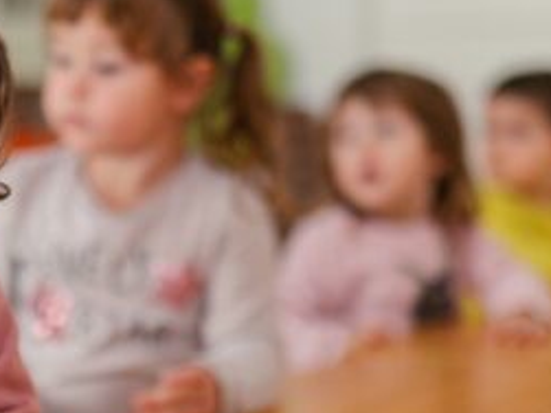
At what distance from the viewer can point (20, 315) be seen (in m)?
1.80

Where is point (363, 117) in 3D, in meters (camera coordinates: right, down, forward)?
(0.13, -0.14, 2.40)

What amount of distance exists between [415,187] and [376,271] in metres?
0.16

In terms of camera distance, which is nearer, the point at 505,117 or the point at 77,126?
the point at 77,126

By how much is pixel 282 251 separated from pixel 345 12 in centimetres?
122

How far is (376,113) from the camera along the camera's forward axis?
2402 mm

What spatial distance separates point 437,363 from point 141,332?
0.35 metres

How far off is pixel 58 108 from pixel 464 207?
2.77 feet

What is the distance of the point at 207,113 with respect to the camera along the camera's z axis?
2039mm

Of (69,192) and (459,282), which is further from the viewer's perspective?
(459,282)

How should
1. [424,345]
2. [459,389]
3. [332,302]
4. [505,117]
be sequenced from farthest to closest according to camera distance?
[505,117] → [332,302] → [424,345] → [459,389]

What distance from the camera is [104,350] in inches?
69.2

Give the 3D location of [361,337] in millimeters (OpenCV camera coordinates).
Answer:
(117, 179, 2116)

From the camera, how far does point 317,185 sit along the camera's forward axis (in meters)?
3.36

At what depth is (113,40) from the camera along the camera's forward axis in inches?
70.1

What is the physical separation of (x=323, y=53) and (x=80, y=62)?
220 centimetres

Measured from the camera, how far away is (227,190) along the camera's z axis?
1.82m

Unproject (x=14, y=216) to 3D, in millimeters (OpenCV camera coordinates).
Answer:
(-309, 11, 1801)

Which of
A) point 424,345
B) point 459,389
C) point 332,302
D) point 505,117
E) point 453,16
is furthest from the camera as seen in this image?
point 453,16

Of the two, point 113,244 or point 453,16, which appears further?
point 453,16

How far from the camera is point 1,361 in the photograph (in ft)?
3.28

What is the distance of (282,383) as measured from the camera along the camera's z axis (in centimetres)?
162

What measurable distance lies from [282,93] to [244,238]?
2.21 meters
